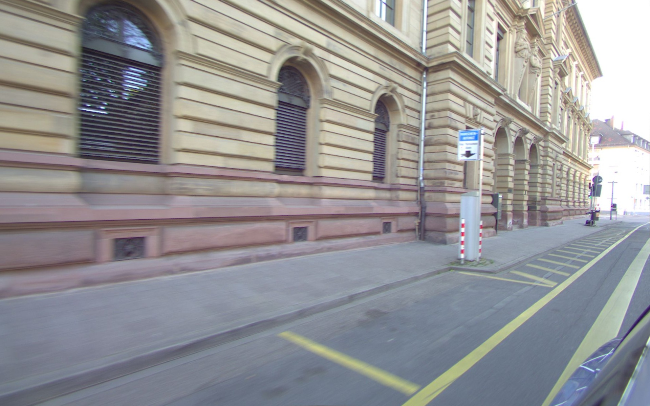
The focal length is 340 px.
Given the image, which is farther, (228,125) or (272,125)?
(272,125)

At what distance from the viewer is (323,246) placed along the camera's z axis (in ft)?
25.7

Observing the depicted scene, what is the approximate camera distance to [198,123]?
5.85 metres

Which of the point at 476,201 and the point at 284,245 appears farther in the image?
the point at 476,201

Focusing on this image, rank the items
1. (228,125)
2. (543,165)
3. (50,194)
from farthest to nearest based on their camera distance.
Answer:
(543,165) → (228,125) → (50,194)

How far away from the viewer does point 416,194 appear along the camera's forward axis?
11.0 metres

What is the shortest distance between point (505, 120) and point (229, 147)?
44.5 feet

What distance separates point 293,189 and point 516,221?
1539 centimetres

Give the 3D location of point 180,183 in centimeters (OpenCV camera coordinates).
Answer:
(-233, -25, 558)

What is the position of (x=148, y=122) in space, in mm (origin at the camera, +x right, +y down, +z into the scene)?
(-2983, -1271, 5828)

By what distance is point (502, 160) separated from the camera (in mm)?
16200

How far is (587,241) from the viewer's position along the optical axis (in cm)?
1344

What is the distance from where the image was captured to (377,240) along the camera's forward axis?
9335mm

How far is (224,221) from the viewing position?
617 centimetres

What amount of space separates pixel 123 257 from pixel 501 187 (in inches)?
642

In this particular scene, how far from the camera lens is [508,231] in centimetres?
1502

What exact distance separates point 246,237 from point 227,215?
0.58m

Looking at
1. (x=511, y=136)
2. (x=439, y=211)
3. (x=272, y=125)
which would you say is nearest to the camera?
(x=272, y=125)

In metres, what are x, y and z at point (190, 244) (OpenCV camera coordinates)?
(-2.17, 0.73, 5.60)

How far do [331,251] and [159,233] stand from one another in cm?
386

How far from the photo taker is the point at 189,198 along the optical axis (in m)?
5.68

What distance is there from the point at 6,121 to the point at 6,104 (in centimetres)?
21

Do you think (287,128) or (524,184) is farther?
(524,184)
